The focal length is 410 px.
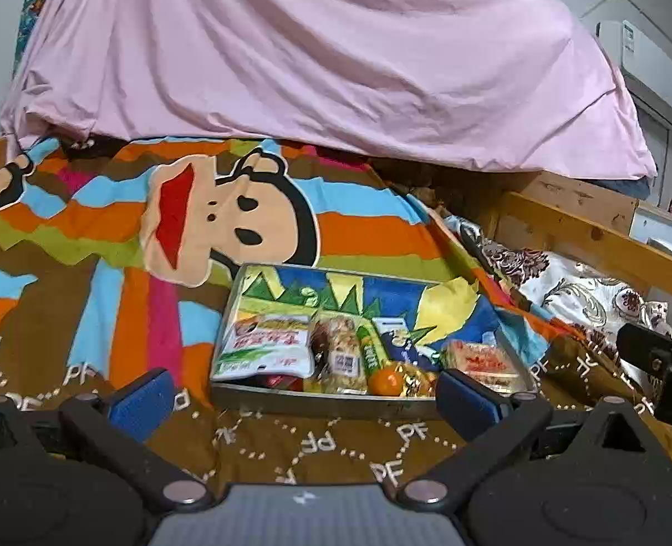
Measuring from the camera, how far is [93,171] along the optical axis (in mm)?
700

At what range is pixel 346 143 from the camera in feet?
2.69

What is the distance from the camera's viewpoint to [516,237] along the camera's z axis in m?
0.88

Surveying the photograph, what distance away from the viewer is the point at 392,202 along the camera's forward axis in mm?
784

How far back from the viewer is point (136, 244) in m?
0.51

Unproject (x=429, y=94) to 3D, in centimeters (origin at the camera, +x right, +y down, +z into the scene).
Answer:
(19.7, -36.7, 77.9)

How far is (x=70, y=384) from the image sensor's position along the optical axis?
0.937ft

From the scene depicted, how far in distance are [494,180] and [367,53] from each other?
42.6 centimetres

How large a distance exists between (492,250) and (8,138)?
102.1cm

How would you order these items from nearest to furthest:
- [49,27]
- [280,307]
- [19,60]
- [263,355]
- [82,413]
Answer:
[82,413]
[263,355]
[280,307]
[49,27]
[19,60]

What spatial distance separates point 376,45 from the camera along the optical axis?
2.542ft

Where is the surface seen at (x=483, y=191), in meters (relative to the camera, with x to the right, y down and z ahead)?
(0.371, -0.203, 0.971)

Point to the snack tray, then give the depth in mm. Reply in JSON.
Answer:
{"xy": [330, 407], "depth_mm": 379}

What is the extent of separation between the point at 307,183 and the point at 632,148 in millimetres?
796

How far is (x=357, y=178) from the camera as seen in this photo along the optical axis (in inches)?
31.38

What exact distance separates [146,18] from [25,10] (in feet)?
1.51

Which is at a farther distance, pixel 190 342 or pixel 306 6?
pixel 306 6

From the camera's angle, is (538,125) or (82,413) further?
(538,125)
